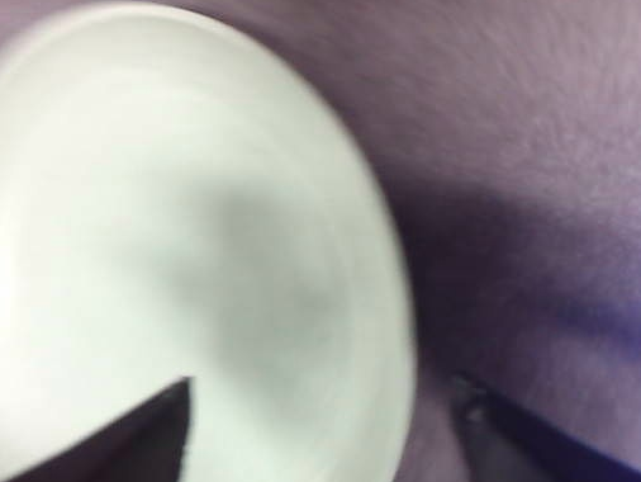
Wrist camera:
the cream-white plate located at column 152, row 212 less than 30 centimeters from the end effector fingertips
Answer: Yes.
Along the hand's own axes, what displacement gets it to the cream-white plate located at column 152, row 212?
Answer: Left: 6.1 centimeters, then up: 2.2 centimeters, then forward: 8.5 centimeters.
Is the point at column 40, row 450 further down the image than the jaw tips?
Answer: Yes.
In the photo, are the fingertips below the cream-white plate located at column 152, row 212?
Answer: Yes.
